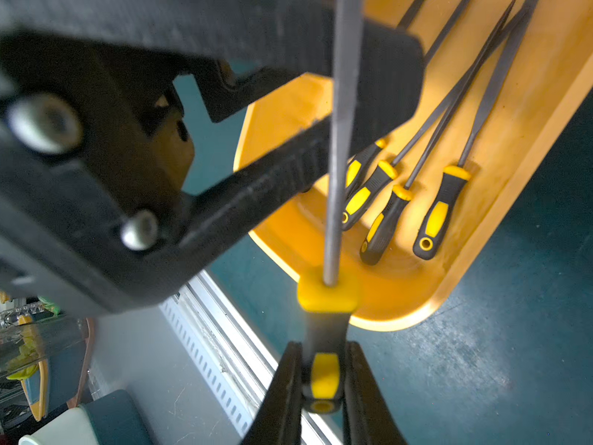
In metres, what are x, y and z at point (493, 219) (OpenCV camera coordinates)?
(0.085, -0.001, 0.103)

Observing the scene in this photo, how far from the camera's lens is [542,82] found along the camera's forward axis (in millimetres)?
136

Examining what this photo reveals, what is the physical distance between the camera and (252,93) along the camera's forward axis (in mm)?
111

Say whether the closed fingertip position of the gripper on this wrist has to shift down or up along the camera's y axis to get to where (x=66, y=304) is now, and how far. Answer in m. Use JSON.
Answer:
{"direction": "up", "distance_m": 0.033}

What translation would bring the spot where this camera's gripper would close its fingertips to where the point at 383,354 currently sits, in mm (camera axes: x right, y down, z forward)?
(66, 52, 108)

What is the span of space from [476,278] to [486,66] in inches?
5.04

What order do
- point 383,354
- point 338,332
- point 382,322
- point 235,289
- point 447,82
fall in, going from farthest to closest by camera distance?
point 235,289 > point 383,354 > point 447,82 > point 382,322 > point 338,332

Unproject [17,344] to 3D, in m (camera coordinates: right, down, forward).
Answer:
(-0.543, 0.222, 0.519)

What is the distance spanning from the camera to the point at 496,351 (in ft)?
0.522

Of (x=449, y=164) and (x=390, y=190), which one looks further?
(x=390, y=190)

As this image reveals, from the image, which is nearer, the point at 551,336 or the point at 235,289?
the point at 551,336

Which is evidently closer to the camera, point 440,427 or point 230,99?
point 230,99

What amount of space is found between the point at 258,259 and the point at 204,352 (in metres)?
0.163

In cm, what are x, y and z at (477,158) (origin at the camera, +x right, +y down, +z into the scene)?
(11.9, -3.9, 15.6)

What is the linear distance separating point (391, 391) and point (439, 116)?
202 millimetres

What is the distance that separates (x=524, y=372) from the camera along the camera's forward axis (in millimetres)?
151

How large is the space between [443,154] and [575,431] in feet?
0.575

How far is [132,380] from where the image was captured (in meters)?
0.488

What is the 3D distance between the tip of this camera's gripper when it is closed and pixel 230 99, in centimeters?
10.8

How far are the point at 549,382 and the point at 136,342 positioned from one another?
0.554m

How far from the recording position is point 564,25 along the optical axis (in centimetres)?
12.9

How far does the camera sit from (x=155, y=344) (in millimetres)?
423

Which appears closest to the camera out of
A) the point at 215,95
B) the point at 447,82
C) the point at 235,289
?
the point at 215,95

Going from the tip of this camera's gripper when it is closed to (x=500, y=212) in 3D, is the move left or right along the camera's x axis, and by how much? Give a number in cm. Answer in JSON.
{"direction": "right", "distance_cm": 8.1}

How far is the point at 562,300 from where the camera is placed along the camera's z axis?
13.9 centimetres

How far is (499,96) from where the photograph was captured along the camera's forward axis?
0.148 m
